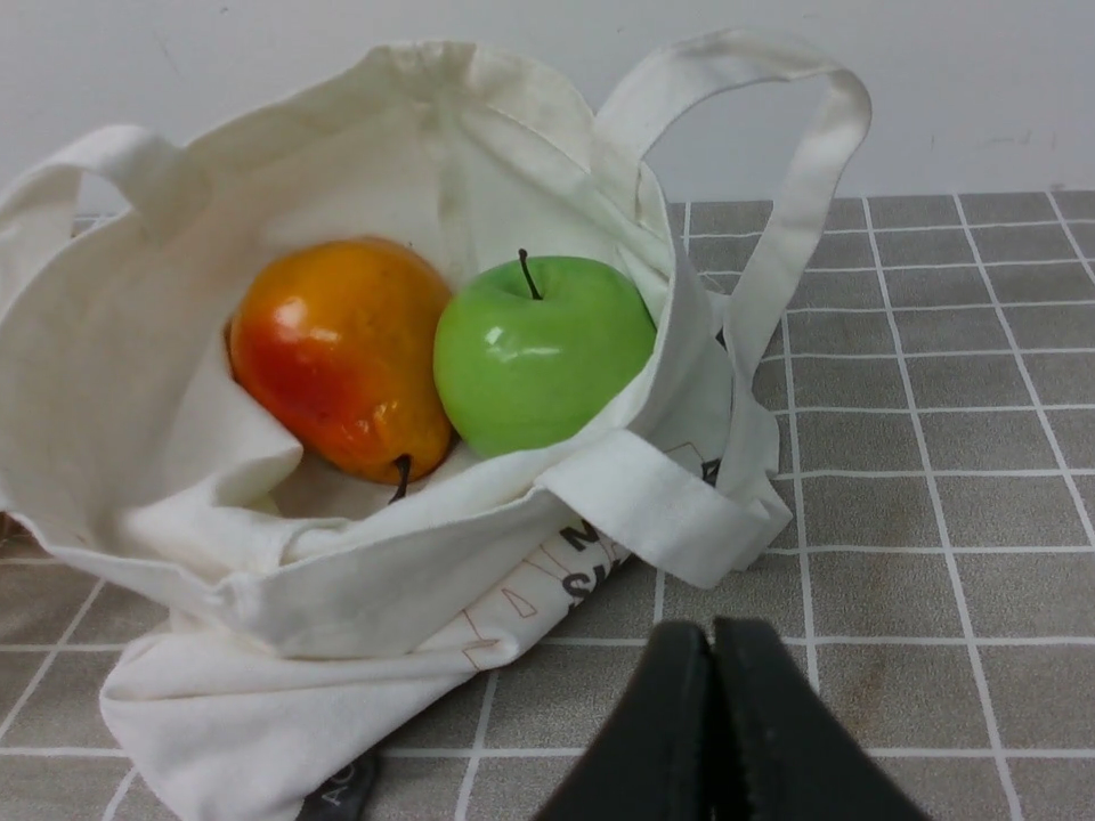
The estimated width of the strap located at <623, 486> is 25 mm.
The distance from the strap located at <623, 486> to the cloth bag located at <349, 600> is 81 mm.
